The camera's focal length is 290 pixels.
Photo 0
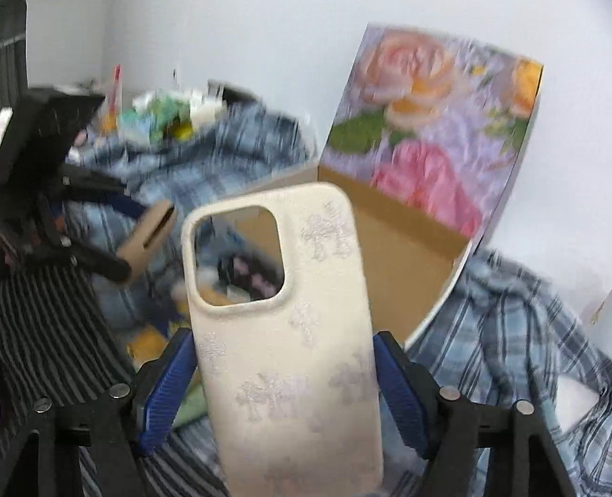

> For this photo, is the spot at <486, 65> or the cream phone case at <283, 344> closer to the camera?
The cream phone case at <283, 344>
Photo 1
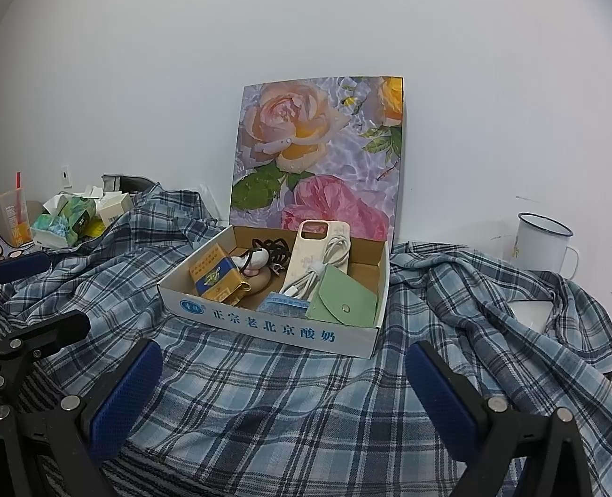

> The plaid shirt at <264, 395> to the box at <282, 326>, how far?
6.8 centimeters
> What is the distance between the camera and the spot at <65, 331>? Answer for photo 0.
17.6 centimeters
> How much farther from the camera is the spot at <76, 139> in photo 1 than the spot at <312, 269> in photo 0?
62.3 centimeters
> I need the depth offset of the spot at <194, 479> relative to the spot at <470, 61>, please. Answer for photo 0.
-17.2 centimeters
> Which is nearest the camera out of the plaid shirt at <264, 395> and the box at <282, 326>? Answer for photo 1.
The plaid shirt
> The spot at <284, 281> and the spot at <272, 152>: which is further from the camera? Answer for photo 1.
The spot at <272, 152>
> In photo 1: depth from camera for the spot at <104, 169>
72.4 centimeters
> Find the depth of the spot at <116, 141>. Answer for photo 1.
66.9 centimeters
